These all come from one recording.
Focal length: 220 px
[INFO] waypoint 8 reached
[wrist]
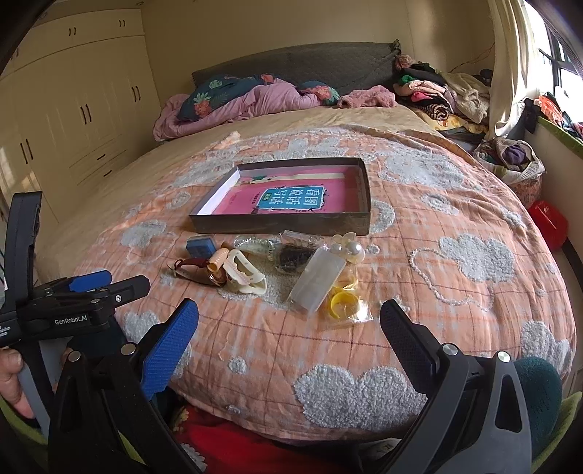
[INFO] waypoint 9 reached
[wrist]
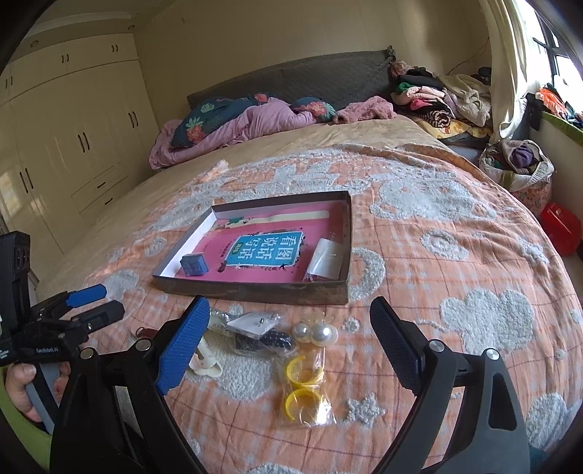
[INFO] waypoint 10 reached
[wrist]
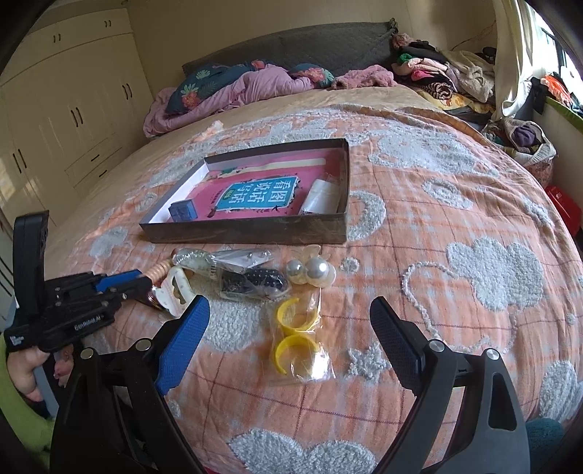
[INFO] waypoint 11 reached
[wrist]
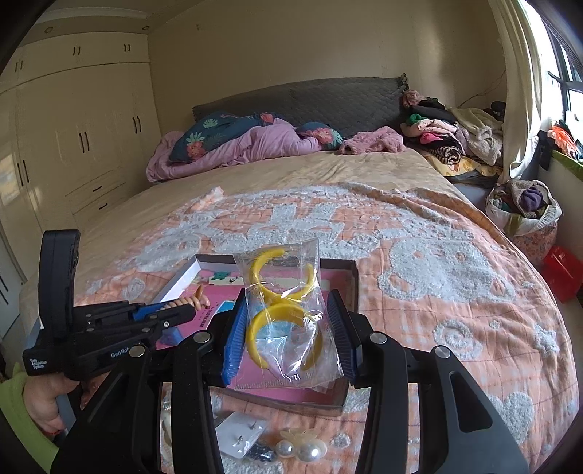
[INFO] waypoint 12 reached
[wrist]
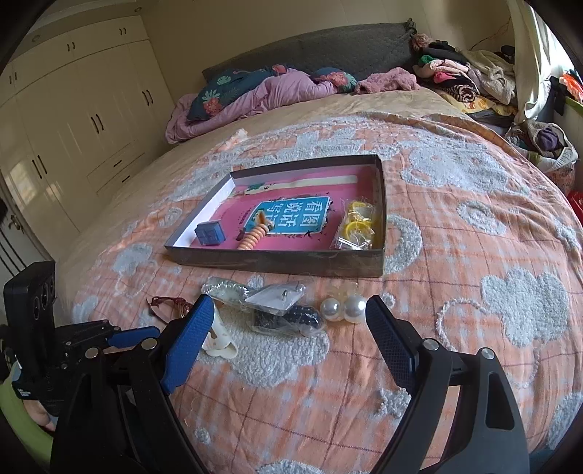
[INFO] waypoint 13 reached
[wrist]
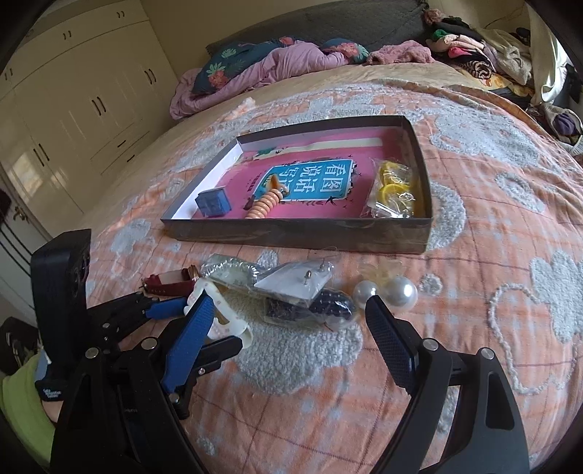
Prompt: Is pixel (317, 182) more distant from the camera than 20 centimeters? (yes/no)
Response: Yes

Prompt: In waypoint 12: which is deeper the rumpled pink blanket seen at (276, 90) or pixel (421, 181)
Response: In terms of distance to the camera, between the rumpled pink blanket seen at (276, 90) and pixel (421, 181) the larger belongs to the rumpled pink blanket seen at (276, 90).

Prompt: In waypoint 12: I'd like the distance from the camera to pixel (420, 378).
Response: Along the camera's viewing axis, pixel (420, 378) is 5.7 centimeters out.

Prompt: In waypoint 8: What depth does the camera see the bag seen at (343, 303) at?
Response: From where the picture was taken, the bag seen at (343, 303) is about 23.8 centimeters away.

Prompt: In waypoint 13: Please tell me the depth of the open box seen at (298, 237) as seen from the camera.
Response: Looking through the camera, the open box seen at (298, 237) is about 19.5 centimeters away.

